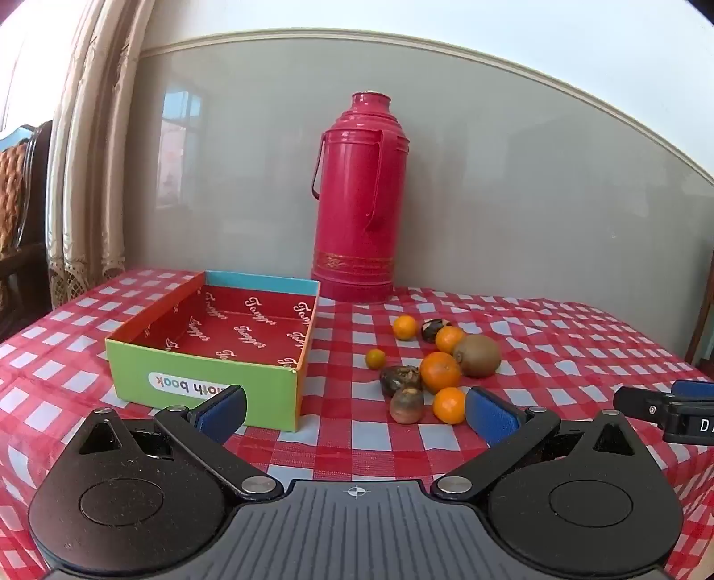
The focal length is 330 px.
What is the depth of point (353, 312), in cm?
51.7
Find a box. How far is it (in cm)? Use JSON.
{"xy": [224, 329], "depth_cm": 39.9}
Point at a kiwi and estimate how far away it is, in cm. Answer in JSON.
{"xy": [477, 353], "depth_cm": 34.8}
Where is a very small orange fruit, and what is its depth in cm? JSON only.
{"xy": [450, 401], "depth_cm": 26.8}
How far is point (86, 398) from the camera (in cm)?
21.9
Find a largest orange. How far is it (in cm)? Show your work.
Pixel: (440, 369)
Edge pixels: (421, 377), (458, 364)
Size in the image = √((458 - 421)² + (377 - 364)²) = 39 px
Physical size ≈ 3.8 cm
Distance from the camera = focal length × physical size / size in the image = 330 × 3.8 / 39 = 32.2 cm
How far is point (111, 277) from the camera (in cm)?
61.3
